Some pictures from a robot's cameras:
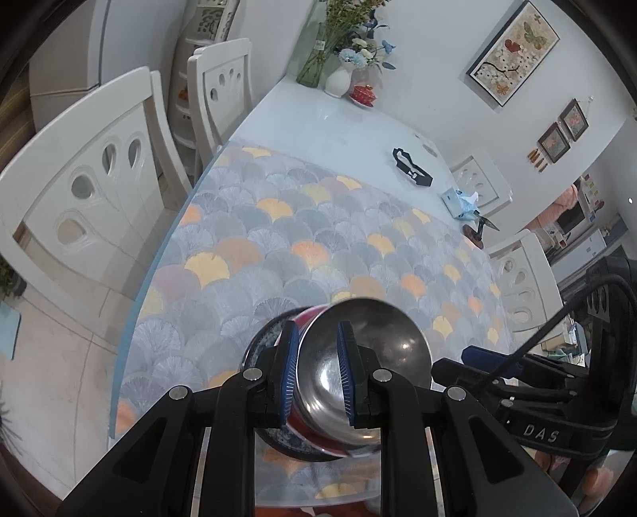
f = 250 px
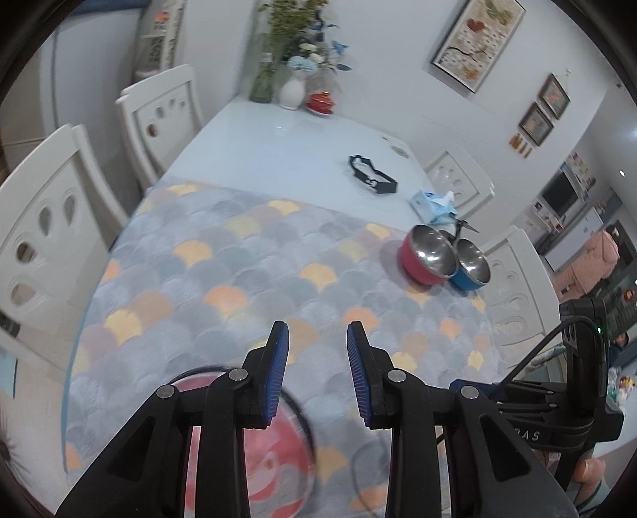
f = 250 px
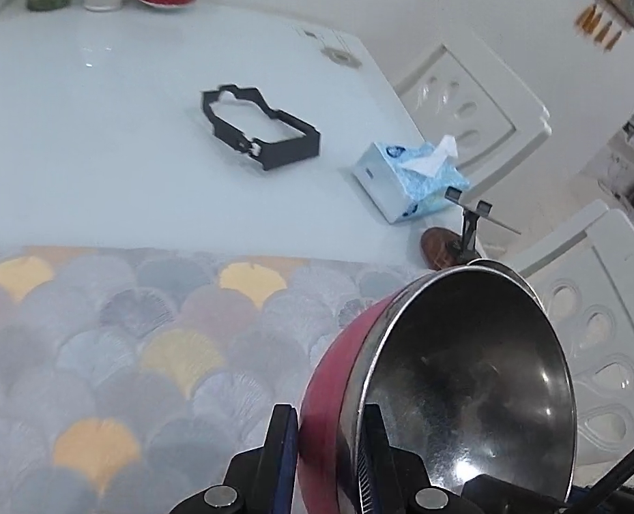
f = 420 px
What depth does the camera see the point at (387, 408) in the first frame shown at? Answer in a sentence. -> I'd estimate 0.063 m.
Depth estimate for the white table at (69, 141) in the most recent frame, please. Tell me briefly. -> Looks like 0.381 m.
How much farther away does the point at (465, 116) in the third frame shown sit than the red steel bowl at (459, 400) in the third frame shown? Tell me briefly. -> Estimated 0.520 m.
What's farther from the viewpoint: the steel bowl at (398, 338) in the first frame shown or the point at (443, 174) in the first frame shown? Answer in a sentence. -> The more distant is the point at (443, 174) in the first frame shown.
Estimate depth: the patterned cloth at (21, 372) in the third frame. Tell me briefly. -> Maybe 0.223 m.
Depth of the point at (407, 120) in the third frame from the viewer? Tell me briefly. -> Around 0.682 m.
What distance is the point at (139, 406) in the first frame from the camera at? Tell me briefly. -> Close to 0.165 m.
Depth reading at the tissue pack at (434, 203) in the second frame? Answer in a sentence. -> It's 0.572 m away.
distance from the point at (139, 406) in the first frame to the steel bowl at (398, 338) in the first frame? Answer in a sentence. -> I get 0.256 m.
